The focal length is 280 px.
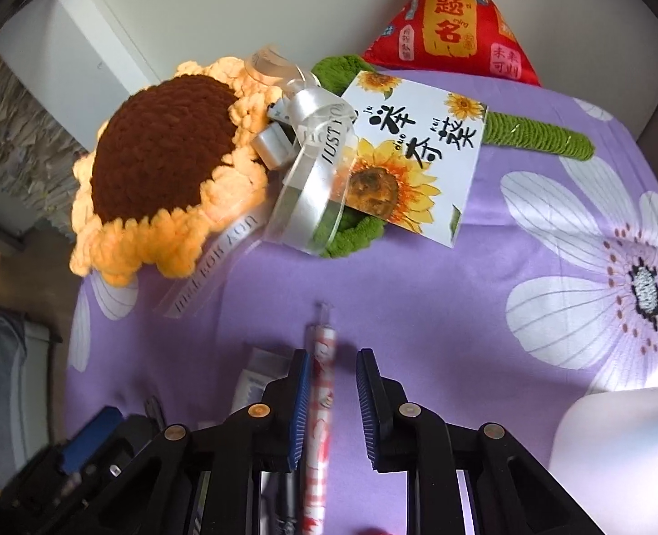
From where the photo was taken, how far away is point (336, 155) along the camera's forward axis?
11.8cm

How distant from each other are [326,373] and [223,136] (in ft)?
0.477

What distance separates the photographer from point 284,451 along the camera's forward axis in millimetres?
64

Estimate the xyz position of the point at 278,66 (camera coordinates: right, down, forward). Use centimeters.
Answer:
(-2.9, -11.6, 12.9)

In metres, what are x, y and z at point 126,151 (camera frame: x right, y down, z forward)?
(-0.119, -0.071, 0.123)

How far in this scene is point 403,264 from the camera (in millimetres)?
140

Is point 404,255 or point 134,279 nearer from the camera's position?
point 404,255

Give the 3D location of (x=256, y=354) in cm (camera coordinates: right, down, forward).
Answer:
(-3.7, 4.4, 13.4)

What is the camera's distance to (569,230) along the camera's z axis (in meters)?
0.126

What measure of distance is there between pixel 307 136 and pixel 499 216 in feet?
0.374

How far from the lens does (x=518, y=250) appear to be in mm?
130

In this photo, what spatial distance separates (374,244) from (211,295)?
9.8 centimetres

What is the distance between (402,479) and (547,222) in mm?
165

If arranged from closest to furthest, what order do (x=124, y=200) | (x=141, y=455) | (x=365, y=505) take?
(x=141, y=455), (x=365, y=505), (x=124, y=200)

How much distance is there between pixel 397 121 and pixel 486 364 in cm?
13.8

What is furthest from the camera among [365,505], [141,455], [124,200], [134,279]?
[134,279]

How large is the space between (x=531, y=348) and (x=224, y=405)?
164 millimetres

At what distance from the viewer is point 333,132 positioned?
116 mm

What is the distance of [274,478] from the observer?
0.346ft

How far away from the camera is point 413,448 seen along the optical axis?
6.0 cm

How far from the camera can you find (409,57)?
24.4cm

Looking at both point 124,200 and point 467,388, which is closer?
point 467,388

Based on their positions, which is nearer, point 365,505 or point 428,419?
point 428,419
